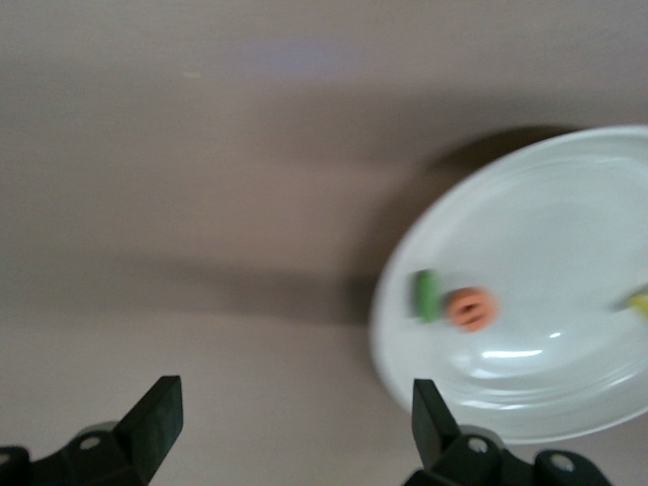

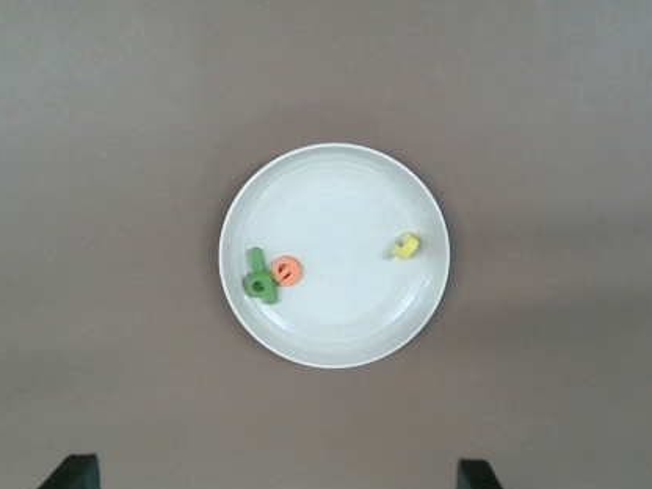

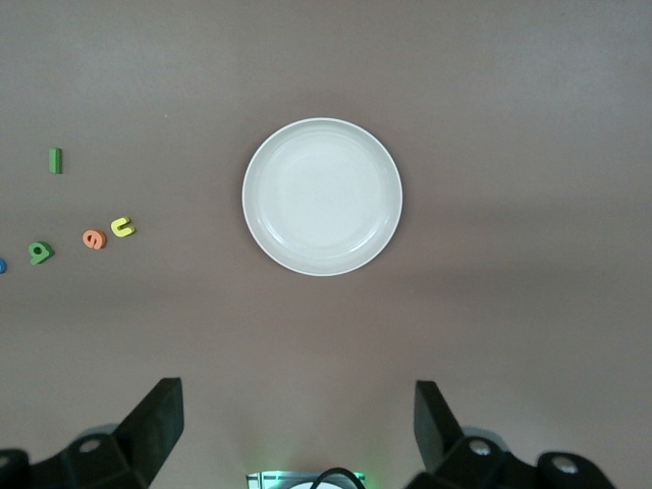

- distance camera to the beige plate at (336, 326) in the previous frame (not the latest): 55 centimeters
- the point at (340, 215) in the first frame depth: 21 centimeters
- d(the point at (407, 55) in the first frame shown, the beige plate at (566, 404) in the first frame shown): 24 centimeters
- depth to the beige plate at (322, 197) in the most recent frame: 51 centimeters
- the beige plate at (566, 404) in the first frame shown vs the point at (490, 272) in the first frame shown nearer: the point at (490, 272) in the first frame shown
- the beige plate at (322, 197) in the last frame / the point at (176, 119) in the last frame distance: 20 centimeters
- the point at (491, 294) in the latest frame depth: 55 centimeters
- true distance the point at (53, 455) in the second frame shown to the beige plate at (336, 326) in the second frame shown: 30 centimeters
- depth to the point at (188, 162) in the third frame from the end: 19 centimeters
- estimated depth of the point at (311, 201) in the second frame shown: 53 centimeters
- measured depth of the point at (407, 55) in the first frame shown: 17 centimeters
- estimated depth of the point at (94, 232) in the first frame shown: 21 centimeters
